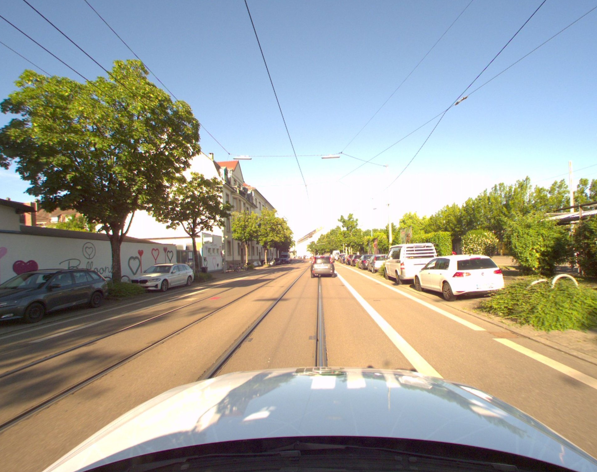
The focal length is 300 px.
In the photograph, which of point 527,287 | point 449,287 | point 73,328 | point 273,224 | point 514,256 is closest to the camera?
point 527,287

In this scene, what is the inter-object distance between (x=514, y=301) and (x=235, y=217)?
34.6 meters

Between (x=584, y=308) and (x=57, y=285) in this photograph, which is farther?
(x=57, y=285)

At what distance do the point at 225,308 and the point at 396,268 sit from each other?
9036 millimetres

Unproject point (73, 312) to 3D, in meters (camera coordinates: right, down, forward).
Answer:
(-7.69, 2.64, 10.68)

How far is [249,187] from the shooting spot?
54.2ft

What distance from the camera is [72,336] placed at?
22.2 feet

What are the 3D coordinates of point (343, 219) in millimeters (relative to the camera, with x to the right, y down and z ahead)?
(7319, -2603, 48341)

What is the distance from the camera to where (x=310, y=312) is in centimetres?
795

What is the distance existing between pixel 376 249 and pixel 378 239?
3.77m

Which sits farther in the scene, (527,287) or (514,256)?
(514,256)

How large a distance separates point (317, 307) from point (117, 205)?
10642 millimetres

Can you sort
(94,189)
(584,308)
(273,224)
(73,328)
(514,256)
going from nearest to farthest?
(584,308)
(73,328)
(514,256)
(94,189)
(273,224)

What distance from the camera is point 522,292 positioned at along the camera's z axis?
6.59m

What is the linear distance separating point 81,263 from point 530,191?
46.8 m

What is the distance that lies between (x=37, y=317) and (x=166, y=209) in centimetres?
1245

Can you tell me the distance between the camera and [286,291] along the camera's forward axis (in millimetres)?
13157

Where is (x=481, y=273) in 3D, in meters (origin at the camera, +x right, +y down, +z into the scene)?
(5.60, 1.13, 8.81)

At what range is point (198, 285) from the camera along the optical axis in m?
20.4

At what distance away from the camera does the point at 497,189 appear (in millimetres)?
43061

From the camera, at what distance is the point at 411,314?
294 inches

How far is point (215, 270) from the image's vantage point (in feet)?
115

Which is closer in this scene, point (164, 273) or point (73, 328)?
point (73, 328)
